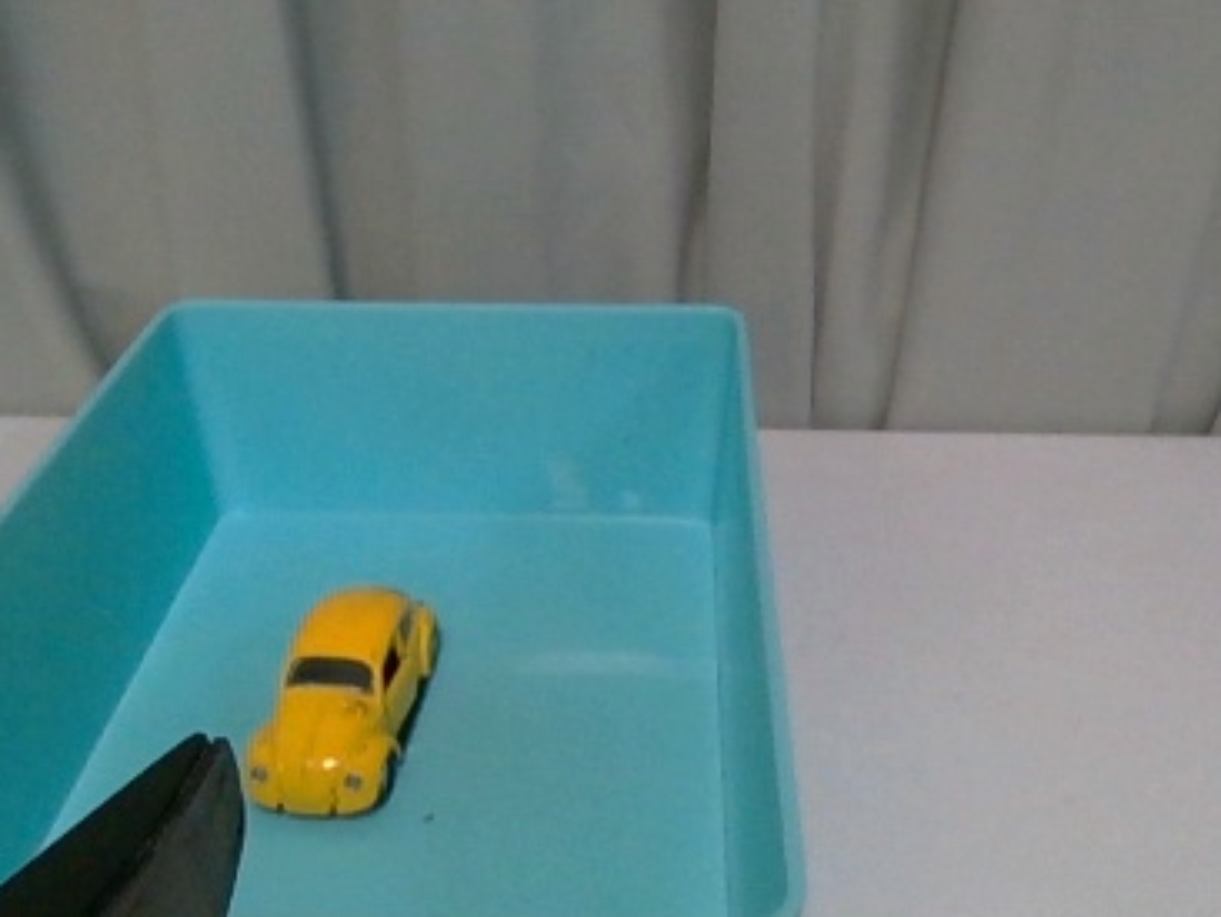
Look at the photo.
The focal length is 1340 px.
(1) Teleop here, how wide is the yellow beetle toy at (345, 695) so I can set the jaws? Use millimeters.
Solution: 41 mm
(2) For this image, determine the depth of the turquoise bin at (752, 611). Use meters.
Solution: 0.372 m
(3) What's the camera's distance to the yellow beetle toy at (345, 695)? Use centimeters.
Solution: 42.1 cm
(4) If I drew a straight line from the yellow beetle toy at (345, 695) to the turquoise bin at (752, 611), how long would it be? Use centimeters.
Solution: 13.7 cm
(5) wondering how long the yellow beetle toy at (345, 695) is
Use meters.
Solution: 0.083 m
